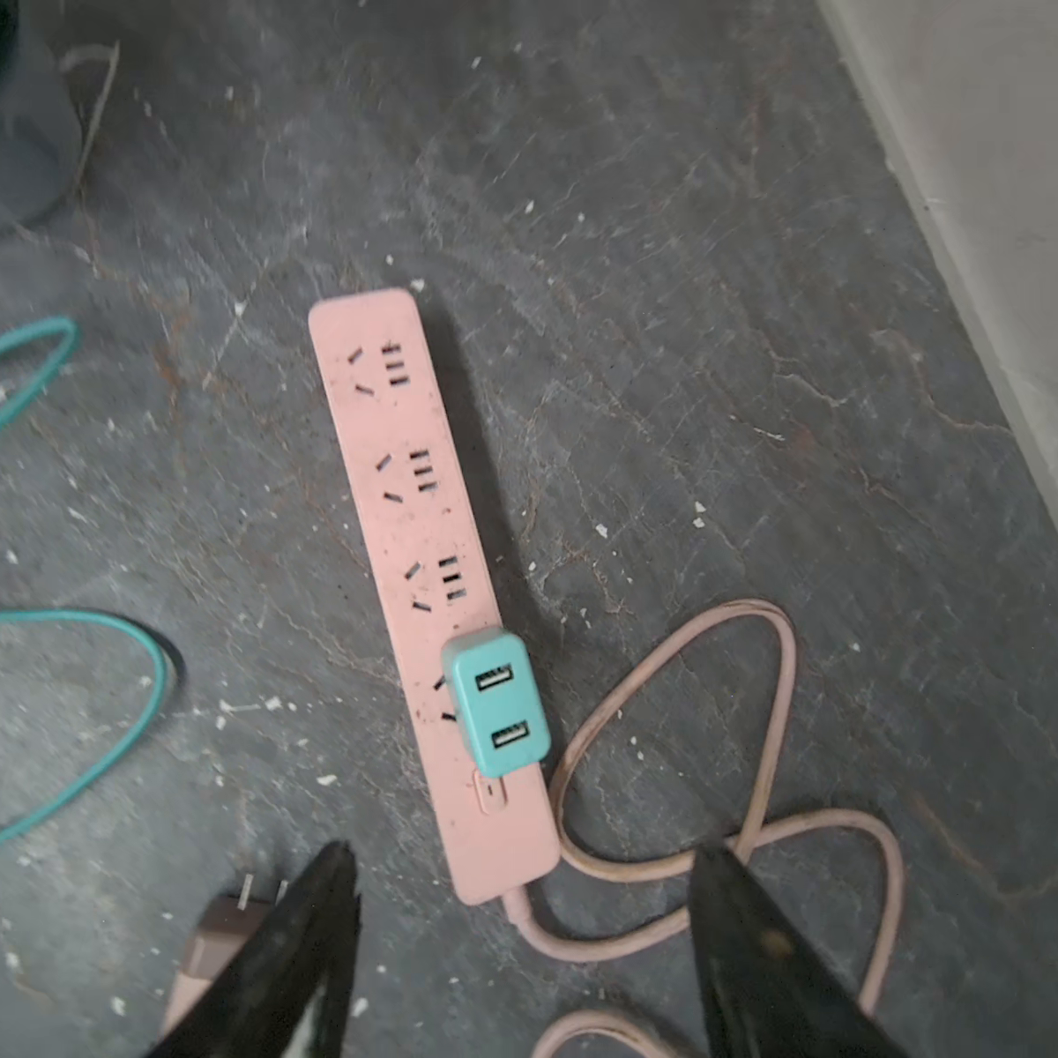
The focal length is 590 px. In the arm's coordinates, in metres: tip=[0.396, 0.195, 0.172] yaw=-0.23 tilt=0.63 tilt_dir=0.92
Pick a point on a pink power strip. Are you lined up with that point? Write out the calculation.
Pink power strip: at (368, 336)
Going straight down, the gripper lands at: (435, 709)
Gap right in the picture ~ -0.030 m
Gap up in the picture ~ 0.136 m
Picture right, in the arm's axes = (cos(yaw), sin(yaw)) = (cos(-0.23), sin(-0.23)) = (0.974, -0.228)
Picture up, in the arm's axes = (-sin(yaw), cos(yaw)) = (0.228, 0.974)
Move = gap right * picture right + gap up * picture up = -0.030 * (0.974, -0.228) + 0.136 * (0.228, 0.974) = (0.002, 0.139) m
New position = tip + move = (0.396, 0.195) + (0.002, 0.139) = (0.398, 0.334) m
Distance to move = sqrt(0.002**2 + 0.139**2) = 0.139 m
Lined up (within 0.02 m)? 0.139 >= 0.02, so no
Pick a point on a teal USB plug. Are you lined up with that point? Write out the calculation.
Teal USB plug: at (487, 663)
Going straight down, the gripper lands at: (435, 709)
Gap right in the picture ~ 0.011 m
Gap up in the picture ~ 0.021 m
Picture right, in the arm's axes = (cos(yaw), sin(yaw)) = (cos(-0.23), sin(-0.23)) = (0.974, -0.228)
Picture up, in the arm's axes = (-sin(yaw), cos(yaw)) = (0.228, 0.974)
Move = gap right * picture right + gap up * picture up = 0.011 * (0.974, -0.228) + 0.021 * (0.228, 0.974) = (0.016, 0.018) m
New position = tip + move = (0.396, 0.195) + (0.016, 0.018) = (0.412, 0.213) m
Distance to move = sqrt(0.016**2 + 0.018**2) = 0.024 m
Lined up (within 0.02 m)? 0.024 >= 0.02, so no
